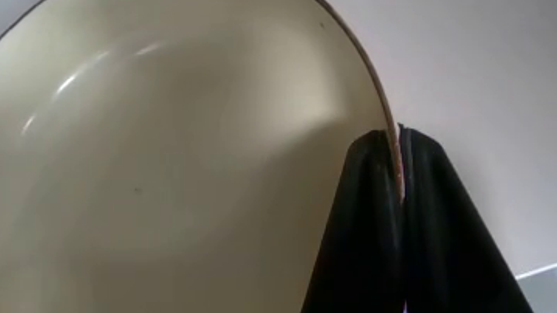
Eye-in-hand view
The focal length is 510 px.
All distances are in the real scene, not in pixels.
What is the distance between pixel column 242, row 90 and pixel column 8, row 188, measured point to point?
About 8.4 centimetres.
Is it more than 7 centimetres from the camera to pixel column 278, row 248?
Yes.
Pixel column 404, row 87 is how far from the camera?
About 16.4 centimetres.
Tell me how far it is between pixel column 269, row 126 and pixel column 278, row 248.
About 3.8 centimetres.
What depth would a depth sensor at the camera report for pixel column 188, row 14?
About 16.9 centimetres.
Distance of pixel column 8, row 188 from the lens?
About 18.2 centimetres.
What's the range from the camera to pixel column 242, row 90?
About 16.5 centimetres.
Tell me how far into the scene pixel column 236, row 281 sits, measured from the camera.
About 15.9 centimetres.
